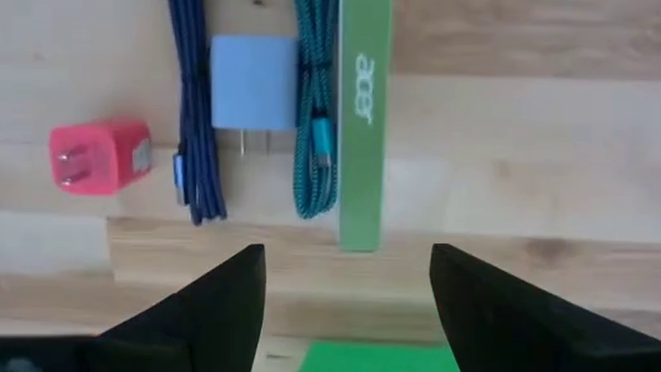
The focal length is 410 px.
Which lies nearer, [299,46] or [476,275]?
[476,275]

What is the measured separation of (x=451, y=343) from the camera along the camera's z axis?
94 mm

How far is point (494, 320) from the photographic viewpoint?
0.250 feet

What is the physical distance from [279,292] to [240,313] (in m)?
0.17

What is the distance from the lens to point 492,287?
7.8cm

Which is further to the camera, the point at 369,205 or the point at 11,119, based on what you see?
the point at 11,119

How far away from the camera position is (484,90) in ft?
0.70

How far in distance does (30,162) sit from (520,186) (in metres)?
0.29

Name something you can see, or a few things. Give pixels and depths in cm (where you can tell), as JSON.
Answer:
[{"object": "dark blue braided cable", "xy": [190, 89]}, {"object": "teal braided charging cable", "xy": [315, 89]}, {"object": "pink-red plug adapter", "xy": [100, 157], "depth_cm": 19.1}, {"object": "pale blue-grey plug adapter", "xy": [250, 83], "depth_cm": 19.1}]

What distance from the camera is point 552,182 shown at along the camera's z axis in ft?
0.74

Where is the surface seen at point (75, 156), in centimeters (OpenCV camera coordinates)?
(-12.4, -1.4, 19.1)

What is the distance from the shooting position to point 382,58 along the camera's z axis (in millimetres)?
131

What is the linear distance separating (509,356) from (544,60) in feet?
0.60

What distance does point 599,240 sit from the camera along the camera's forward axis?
234mm

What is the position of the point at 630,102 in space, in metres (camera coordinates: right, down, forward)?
(0.154, -0.043, 0.213)

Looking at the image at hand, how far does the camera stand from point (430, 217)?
234 mm

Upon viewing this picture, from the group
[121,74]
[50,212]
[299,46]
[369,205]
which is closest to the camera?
[369,205]

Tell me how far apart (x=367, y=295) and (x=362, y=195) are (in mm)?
125
